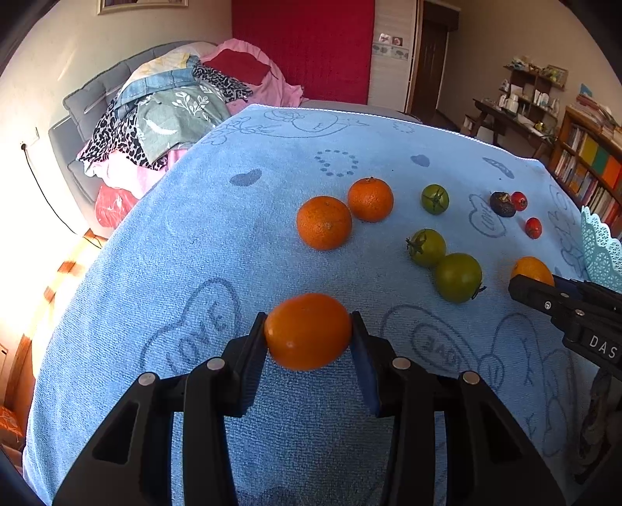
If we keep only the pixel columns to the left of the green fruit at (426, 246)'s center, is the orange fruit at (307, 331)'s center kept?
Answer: yes
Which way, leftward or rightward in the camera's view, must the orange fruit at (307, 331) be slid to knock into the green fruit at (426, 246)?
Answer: rightward
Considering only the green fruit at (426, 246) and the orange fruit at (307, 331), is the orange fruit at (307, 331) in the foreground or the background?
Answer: the foreground
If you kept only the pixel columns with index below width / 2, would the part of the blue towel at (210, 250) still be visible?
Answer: yes
